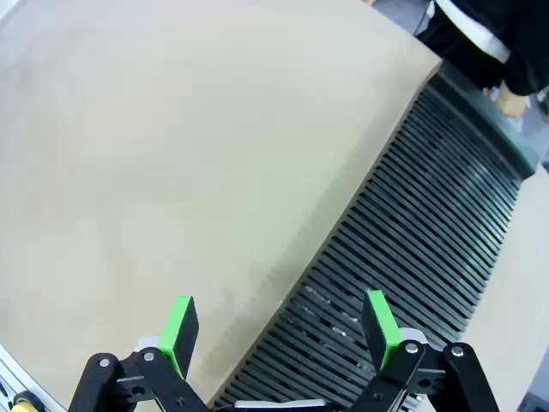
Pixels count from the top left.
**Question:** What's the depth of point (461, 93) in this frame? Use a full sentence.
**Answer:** The distance between the camera and point (461, 93) comes out to 27.9 cm.

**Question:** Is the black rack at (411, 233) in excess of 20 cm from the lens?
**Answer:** Yep.

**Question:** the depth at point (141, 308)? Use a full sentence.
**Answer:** Along the camera's viewing axis, point (141, 308) is 24.5 cm out.

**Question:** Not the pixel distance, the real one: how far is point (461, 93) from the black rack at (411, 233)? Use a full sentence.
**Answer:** The 3D distance between point (461, 93) and the black rack at (411, 233) comes to 16.9 cm.

